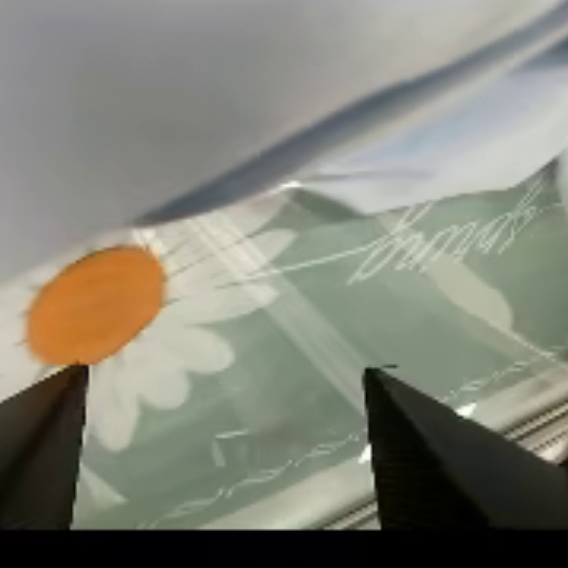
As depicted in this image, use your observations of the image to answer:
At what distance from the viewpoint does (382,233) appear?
0.817ft

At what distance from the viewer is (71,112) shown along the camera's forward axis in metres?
0.15

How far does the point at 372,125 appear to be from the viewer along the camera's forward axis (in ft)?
0.69

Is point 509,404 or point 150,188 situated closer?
point 150,188

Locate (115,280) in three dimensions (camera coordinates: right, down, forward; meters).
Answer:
(-0.042, -0.001, 0.186)

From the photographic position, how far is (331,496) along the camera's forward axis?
36.7 centimetres

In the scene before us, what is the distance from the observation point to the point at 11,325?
17.4 cm

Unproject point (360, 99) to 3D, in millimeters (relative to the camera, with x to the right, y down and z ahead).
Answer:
(20, -48, 202)

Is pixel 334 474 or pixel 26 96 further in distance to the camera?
pixel 334 474

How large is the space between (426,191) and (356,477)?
0.573 feet

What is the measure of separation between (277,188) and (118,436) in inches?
3.57

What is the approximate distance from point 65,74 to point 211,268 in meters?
0.08

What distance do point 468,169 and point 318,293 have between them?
0.213ft

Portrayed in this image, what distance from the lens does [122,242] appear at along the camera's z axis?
0.590 feet

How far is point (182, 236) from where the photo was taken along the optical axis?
7.54 inches

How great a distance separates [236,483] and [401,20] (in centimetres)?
18.6

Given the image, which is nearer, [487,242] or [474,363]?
[487,242]

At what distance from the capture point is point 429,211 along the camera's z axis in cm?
25.9

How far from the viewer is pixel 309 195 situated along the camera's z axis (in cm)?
21.4

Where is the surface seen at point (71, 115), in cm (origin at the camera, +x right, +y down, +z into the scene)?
(-4.2, -3.4, 15.0)

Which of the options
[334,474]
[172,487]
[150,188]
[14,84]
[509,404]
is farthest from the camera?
[509,404]

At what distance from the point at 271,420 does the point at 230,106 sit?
14.3cm

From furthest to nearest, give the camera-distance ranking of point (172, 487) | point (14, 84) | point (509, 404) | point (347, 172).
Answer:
point (509, 404)
point (172, 487)
point (347, 172)
point (14, 84)
